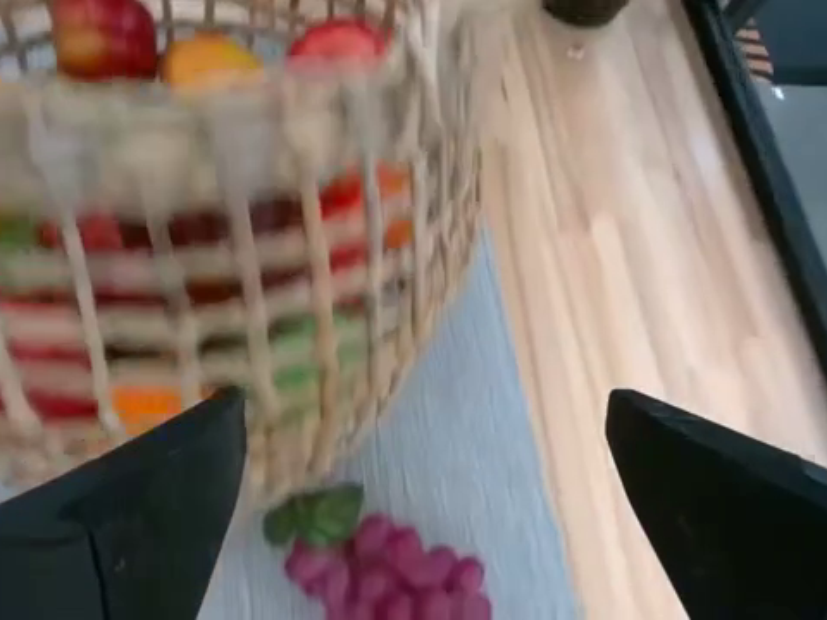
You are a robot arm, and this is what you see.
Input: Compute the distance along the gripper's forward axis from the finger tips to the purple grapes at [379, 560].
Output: 12.2 cm
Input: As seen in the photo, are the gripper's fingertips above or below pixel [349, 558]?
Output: above
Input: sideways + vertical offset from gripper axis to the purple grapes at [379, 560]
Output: 1.3 cm left, 15.7 cm down
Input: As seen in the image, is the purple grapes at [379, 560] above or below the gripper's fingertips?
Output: below
